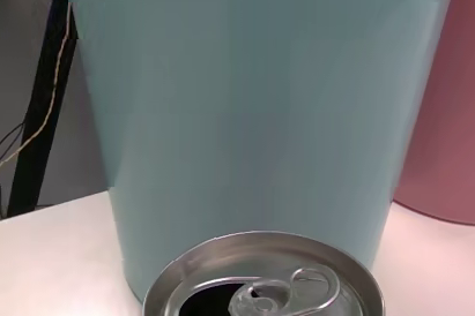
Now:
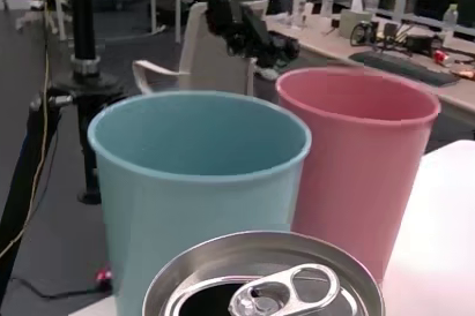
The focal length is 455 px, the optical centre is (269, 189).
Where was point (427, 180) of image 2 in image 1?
out of view
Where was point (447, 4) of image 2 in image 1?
out of view
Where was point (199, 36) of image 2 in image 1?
out of view
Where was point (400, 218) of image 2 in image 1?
out of view
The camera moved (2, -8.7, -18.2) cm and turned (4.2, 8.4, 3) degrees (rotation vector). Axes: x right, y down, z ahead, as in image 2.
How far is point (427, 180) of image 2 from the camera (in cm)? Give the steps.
Match in image 1: out of view, so can't triangulate
Depth by eye ≈ 78.7 cm
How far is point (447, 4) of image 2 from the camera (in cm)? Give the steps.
Match in image 1: out of view, so can't triangulate
Depth by eye ≈ 658.6 cm
